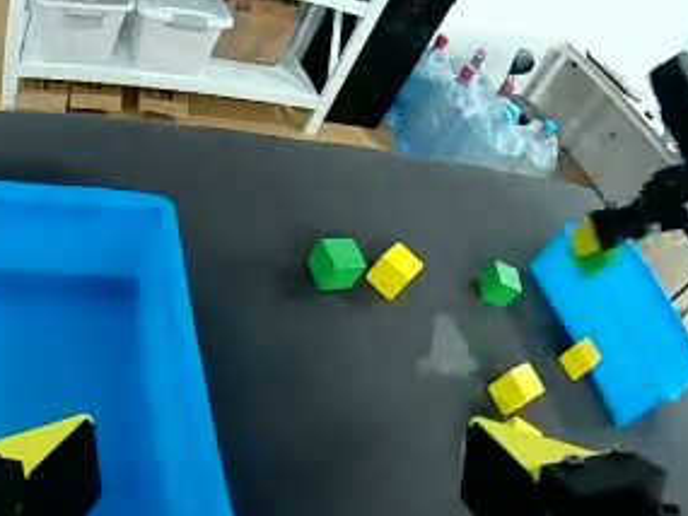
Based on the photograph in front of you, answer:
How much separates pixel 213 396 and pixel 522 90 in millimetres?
2939

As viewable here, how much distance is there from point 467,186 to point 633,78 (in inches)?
123.73

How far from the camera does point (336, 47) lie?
175.0 cm

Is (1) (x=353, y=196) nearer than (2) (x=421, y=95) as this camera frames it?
Yes

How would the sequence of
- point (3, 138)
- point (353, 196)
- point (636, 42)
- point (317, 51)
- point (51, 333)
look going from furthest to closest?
1. point (636, 42)
2. point (317, 51)
3. point (353, 196)
4. point (3, 138)
5. point (51, 333)

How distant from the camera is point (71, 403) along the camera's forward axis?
0.798 feet

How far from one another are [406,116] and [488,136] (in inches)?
16.03

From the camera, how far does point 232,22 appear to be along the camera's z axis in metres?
1.429

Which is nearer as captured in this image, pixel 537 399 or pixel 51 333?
pixel 51 333

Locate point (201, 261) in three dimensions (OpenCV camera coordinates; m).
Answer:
(-0.102, 0.003, 0.357)

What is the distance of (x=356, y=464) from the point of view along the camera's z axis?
0.313 metres

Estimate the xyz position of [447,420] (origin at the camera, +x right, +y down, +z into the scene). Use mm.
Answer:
(82, 125, 373)

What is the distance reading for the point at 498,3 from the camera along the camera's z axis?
2254 mm

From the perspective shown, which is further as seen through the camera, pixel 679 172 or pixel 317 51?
pixel 317 51

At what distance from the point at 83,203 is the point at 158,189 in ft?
0.427

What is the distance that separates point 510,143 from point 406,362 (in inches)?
63.67

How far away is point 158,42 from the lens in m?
1.370

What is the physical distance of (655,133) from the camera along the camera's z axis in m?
2.105

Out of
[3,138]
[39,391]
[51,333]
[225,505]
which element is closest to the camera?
[225,505]

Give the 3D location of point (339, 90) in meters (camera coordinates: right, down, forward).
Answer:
(-0.010, -0.644, 1.887)

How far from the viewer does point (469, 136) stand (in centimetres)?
183.6

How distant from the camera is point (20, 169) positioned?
321 mm

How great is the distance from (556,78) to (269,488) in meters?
3.228
